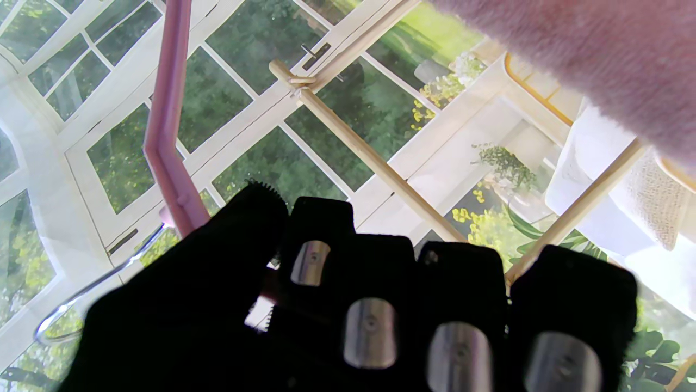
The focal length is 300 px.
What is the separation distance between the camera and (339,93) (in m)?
0.572

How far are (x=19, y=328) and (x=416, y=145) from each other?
80.3 centimetres

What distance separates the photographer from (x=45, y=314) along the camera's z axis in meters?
0.537

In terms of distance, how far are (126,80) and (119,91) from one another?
1.16 inches

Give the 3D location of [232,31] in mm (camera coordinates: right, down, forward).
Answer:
(-270, -363, 647)

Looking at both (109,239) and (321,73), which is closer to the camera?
(321,73)

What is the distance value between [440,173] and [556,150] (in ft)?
0.659

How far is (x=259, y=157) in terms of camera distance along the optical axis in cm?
57.0

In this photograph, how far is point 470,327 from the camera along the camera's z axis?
0.060 metres

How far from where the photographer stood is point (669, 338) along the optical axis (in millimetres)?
412

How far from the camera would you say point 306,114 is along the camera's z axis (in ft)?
1.892

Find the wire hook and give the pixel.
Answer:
[112,273]

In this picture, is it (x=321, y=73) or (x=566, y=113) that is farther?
(x=566, y=113)

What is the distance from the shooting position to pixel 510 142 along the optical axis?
515 millimetres

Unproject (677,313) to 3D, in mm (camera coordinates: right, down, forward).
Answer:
(461, 167, 414)

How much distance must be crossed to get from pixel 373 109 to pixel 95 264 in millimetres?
607

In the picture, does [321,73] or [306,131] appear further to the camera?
[306,131]

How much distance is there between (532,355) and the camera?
0.059 meters
